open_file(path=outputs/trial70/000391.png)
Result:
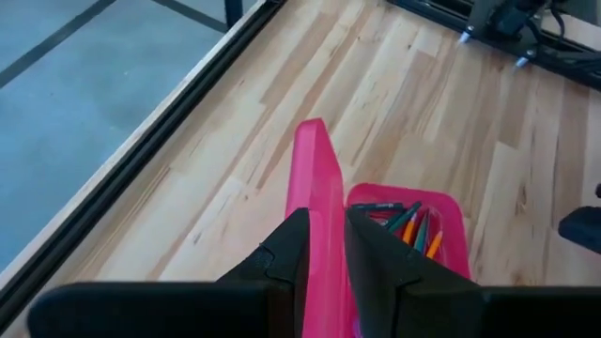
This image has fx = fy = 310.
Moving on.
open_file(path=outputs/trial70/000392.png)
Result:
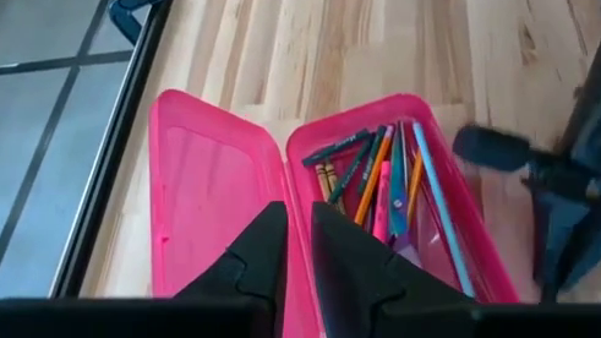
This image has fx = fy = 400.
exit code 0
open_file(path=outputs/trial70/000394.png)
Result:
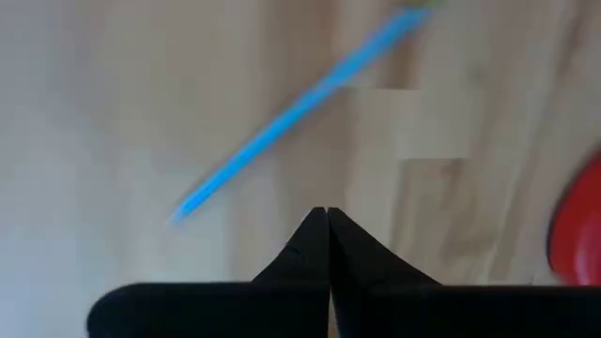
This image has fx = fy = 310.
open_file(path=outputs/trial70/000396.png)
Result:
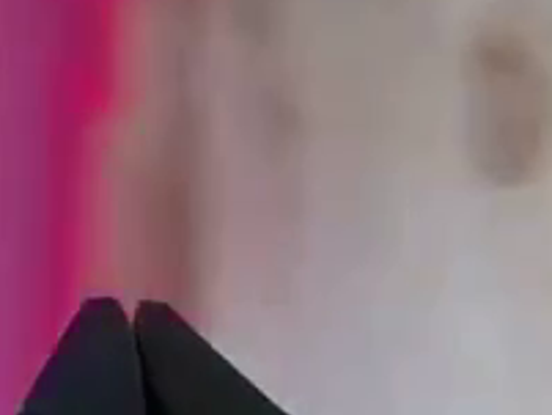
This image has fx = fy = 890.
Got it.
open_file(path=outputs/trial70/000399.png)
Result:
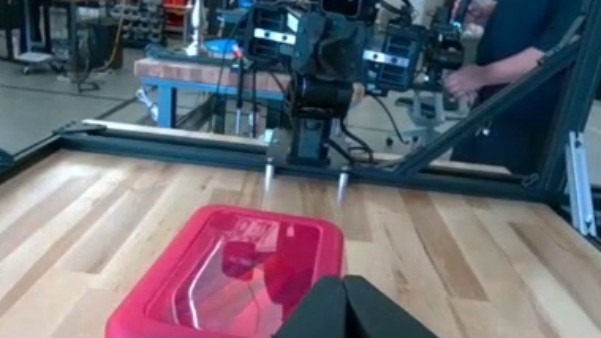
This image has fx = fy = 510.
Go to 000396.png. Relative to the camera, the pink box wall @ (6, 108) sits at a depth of 17.7 cm.
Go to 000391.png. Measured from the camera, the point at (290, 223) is 9.0 cm away.
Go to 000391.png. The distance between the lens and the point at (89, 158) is 134.0 cm.
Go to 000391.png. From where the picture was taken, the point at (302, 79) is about 47.9 cm away.
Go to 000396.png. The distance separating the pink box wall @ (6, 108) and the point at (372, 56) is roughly 8.0 cm.
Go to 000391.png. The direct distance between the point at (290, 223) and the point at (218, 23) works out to 199.8 cm.
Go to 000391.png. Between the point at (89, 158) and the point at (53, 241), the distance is 123.5 cm.
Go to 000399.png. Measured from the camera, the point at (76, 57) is 460.7 cm away.
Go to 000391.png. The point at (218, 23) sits 180.2 cm from the camera.
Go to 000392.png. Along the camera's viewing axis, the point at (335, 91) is 45.7 cm out.
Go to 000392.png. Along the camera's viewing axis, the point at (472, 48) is 43.2 cm out.
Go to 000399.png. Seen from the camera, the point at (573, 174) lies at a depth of 73.4 cm.
